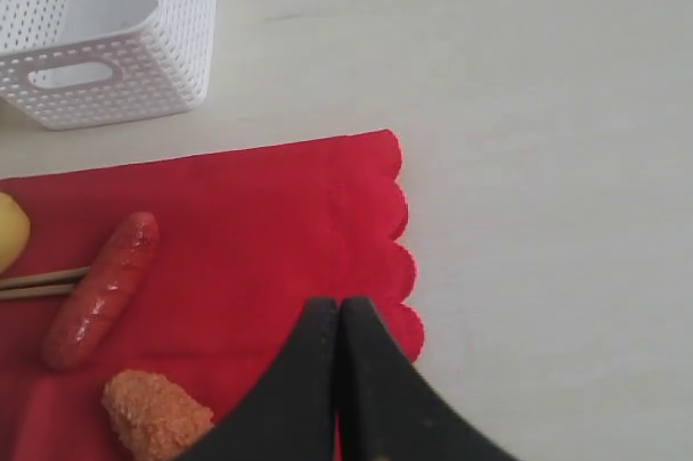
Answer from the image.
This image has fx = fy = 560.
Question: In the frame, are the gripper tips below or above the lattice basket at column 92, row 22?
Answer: The gripper tips appear below the lattice basket at column 92, row 22 in the frame.

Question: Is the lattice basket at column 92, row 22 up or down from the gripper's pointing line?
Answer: Move up.

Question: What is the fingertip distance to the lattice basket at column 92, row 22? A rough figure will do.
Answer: Something like 42 centimetres.

